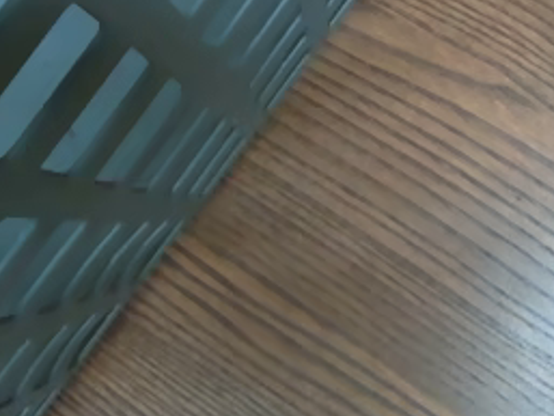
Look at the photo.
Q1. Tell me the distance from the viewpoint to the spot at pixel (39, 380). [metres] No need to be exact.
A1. 0.25 metres

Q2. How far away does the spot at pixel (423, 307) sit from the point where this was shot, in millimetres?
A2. 276 millimetres

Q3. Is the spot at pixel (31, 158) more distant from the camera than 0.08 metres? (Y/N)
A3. Y

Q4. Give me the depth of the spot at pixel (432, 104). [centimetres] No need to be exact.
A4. 28 centimetres

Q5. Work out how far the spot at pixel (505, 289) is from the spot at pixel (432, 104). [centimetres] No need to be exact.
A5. 8 centimetres

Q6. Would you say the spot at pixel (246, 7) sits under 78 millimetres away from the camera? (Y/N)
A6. N

